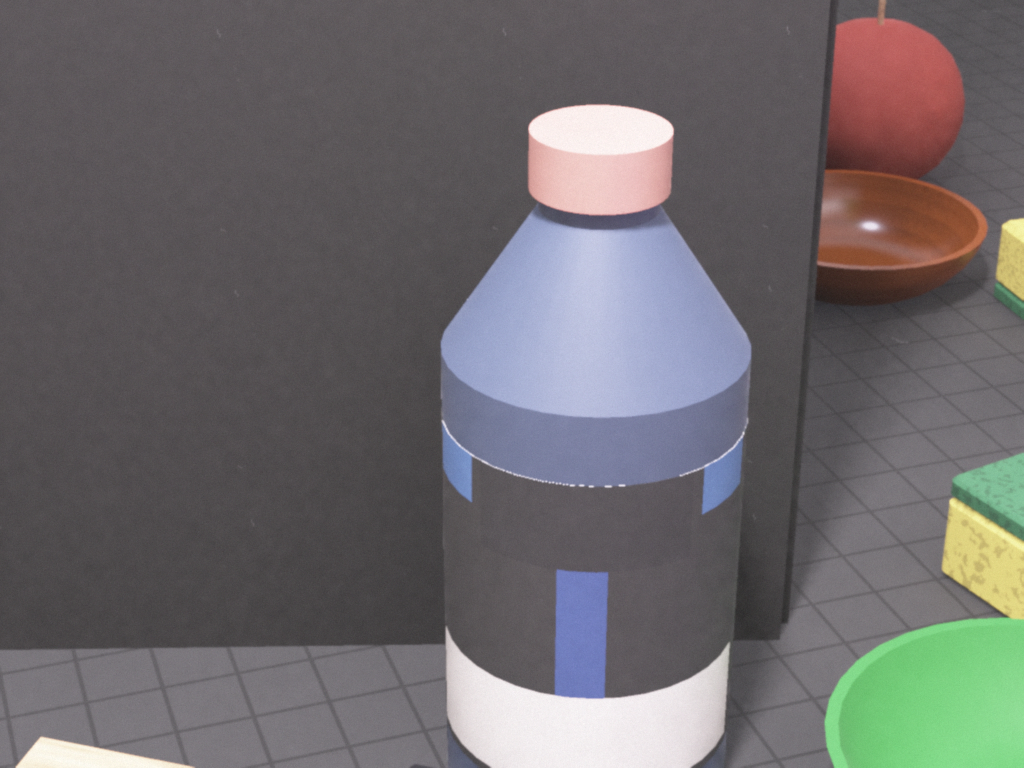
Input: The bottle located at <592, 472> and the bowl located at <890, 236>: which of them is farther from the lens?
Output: It's the bowl.
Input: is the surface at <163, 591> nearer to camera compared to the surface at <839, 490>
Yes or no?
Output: yes
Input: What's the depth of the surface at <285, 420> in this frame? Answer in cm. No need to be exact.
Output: It's roughly 49 centimetres from the lens.
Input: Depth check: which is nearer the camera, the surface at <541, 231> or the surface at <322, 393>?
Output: Should be the surface at <541, 231>.
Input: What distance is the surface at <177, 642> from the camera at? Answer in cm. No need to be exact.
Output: About 52 centimetres from the camera.
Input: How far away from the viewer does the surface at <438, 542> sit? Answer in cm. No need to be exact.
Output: The surface at <438, 542> sits about 51 centimetres away.
